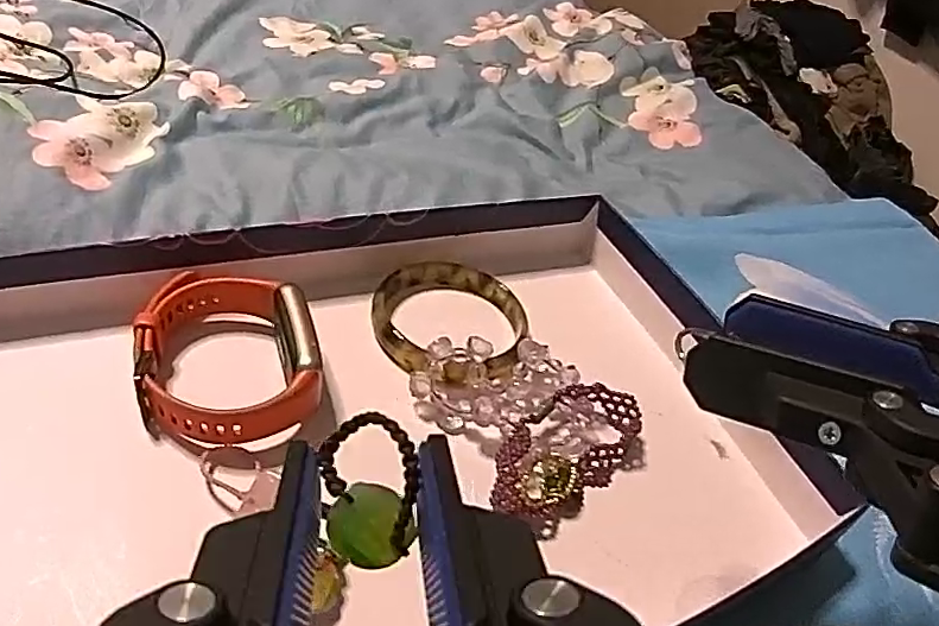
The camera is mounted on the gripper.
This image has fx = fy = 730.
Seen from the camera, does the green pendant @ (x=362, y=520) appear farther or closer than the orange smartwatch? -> Closer
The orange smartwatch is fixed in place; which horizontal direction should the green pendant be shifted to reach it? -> Left
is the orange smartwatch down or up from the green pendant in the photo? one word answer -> Up
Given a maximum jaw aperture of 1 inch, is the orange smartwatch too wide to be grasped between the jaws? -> Yes
